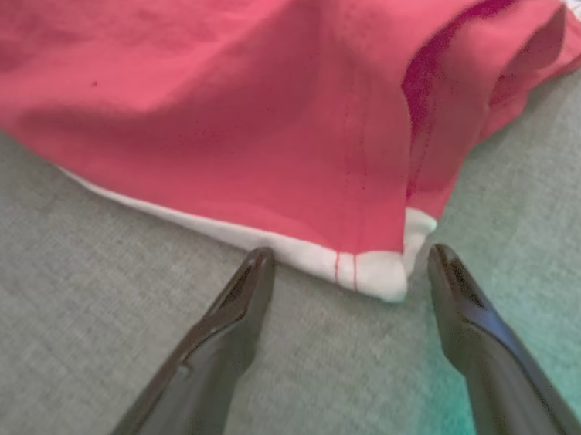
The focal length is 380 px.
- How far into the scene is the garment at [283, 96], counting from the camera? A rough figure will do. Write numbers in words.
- Ten centimetres.
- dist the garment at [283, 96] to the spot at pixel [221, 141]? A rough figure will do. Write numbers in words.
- Two centimetres.
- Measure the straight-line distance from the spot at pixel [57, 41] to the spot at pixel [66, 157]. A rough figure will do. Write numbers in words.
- Four centimetres.
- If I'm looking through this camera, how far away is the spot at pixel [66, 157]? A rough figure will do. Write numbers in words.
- Twelve centimetres.
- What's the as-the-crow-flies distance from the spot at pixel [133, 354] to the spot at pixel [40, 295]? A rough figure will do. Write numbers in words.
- Three centimetres.
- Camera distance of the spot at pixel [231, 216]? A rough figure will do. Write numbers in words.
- Eleven centimetres.
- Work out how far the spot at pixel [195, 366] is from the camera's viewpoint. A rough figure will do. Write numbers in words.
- Seven centimetres.
